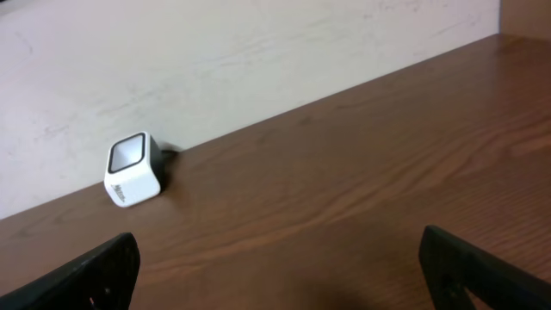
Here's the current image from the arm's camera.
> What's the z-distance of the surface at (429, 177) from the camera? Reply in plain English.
The depth is 31.7 cm.
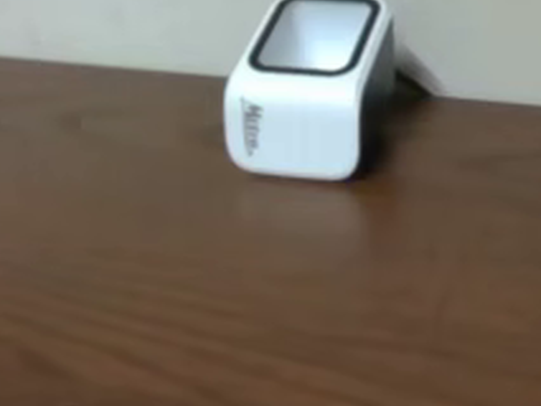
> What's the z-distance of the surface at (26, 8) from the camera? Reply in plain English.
The depth is 75.3 cm.
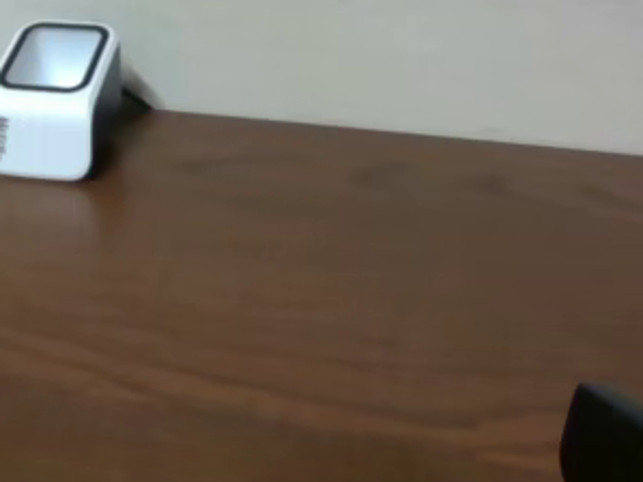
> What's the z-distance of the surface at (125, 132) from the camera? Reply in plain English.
The depth is 56.6 cm.
